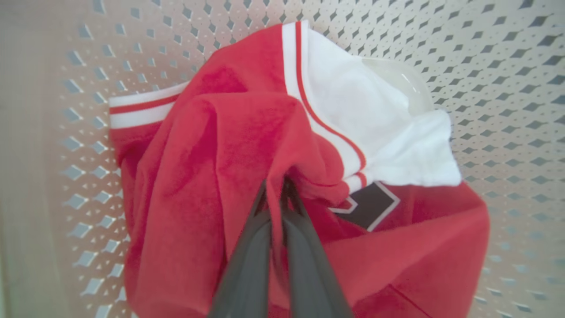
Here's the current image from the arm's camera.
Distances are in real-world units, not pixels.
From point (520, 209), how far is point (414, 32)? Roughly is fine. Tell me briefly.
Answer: Close to 5 inches.
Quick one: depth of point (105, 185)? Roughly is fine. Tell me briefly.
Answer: Around 5 inches.
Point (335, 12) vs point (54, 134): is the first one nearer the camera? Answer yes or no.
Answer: No.
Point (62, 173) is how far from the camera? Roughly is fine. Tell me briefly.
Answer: That's 4 inches.
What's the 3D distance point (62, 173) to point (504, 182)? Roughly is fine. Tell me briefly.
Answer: The distance is about 10 inches.
